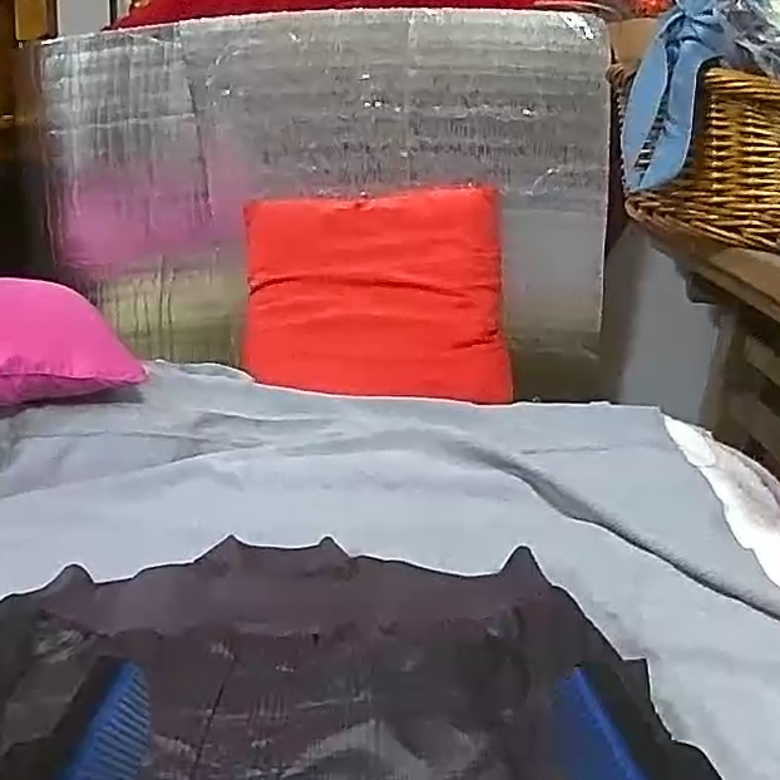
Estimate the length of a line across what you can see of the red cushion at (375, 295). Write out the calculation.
Real size ≈ 39.8 cm
Edges: (247, 295), (503, 295)
Size in the image = 503 - 247 = 256 px
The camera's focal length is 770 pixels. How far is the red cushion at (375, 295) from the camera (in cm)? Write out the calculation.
Depth = focal length * real size / size in the image = 770 * 39.8 / 256 = 119.7 cm
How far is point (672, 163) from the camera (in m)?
0.800
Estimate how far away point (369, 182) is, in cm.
121.3
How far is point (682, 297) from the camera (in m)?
1.271
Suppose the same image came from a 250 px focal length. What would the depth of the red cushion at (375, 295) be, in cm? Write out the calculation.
Depth = focal length * real size / size in the image = 250 * 39.8 / 256 = 38.9 cm
